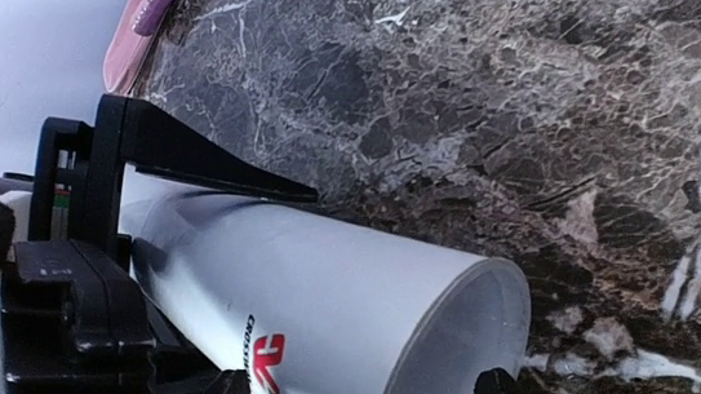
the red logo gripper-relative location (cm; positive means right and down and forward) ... -2, 0, 1
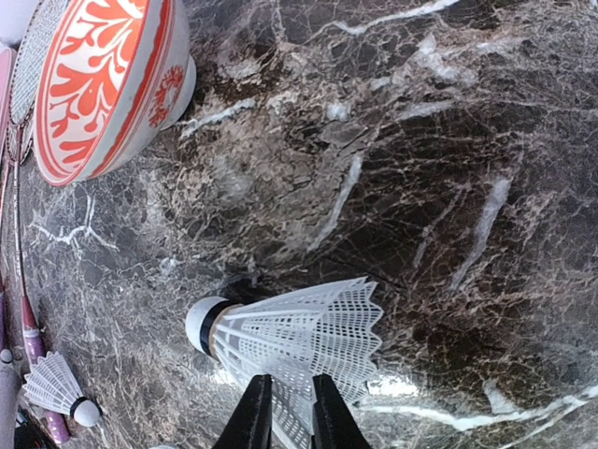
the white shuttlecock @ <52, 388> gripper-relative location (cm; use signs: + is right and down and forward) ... -22, 15, 7
